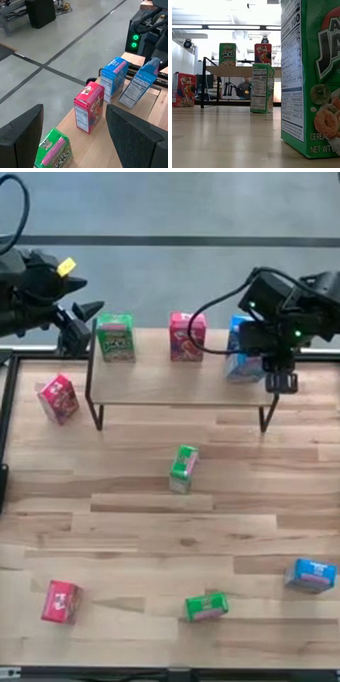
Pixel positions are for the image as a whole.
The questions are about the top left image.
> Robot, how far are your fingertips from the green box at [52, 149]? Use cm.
18 cm
